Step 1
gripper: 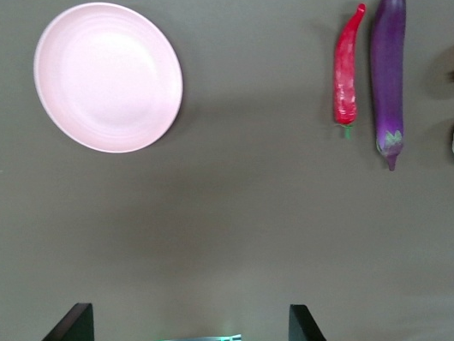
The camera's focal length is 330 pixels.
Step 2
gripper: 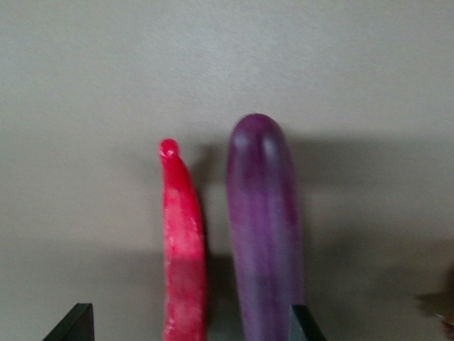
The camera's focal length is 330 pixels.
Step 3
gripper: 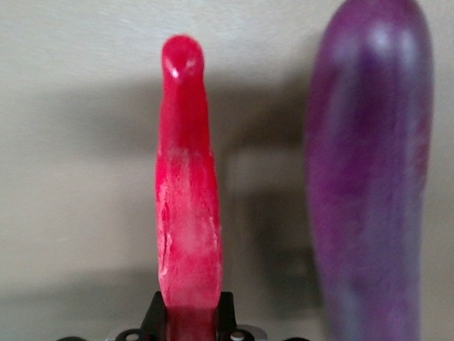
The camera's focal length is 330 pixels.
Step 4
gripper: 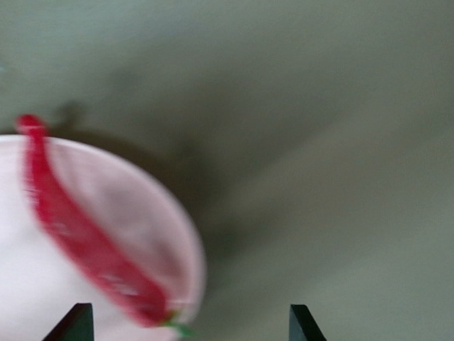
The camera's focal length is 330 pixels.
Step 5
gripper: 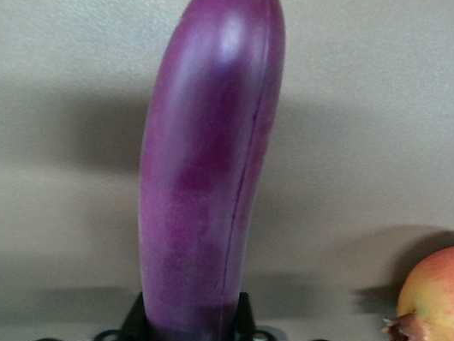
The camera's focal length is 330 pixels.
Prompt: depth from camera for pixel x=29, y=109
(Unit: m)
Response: 0.12 m

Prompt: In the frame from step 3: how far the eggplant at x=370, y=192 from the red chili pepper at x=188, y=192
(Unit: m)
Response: 0.06 m

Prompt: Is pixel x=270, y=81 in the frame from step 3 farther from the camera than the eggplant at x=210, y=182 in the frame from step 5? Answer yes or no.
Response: yes

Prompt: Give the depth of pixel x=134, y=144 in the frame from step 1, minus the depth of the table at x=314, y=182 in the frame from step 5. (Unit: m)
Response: 0.33 m

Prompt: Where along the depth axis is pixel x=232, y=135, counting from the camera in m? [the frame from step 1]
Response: 0.52 m

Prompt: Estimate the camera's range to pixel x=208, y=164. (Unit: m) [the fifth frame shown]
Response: 0.10 m

